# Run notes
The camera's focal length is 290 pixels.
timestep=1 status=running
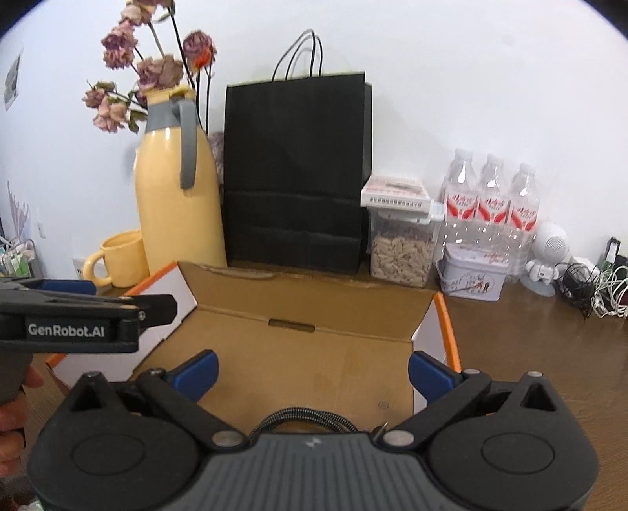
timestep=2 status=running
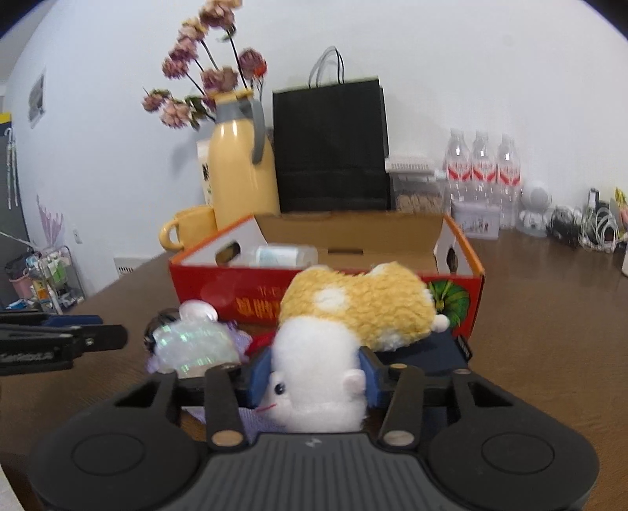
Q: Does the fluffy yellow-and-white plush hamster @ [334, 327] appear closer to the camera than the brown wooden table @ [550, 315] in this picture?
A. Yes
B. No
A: A
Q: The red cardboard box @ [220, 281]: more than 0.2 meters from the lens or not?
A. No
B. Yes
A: B
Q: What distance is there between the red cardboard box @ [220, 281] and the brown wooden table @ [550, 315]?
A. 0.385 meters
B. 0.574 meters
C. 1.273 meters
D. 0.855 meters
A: A
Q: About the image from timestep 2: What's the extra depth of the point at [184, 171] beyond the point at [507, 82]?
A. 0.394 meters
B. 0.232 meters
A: A
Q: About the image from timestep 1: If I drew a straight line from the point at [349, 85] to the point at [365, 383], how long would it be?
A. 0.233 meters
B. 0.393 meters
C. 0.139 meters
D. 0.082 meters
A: B
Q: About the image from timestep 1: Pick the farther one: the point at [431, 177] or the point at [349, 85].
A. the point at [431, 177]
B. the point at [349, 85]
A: A
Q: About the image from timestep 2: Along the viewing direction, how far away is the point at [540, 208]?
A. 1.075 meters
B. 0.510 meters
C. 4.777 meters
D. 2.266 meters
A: B
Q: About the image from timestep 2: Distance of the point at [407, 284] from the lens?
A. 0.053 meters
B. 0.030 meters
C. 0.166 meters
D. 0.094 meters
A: C
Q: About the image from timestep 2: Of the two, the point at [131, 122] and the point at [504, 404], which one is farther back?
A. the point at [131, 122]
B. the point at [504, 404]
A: A
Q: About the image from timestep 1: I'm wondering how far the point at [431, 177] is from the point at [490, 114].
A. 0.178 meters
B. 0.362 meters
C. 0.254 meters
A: A
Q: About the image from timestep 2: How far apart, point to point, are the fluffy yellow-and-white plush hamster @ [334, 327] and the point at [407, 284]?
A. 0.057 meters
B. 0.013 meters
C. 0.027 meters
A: A
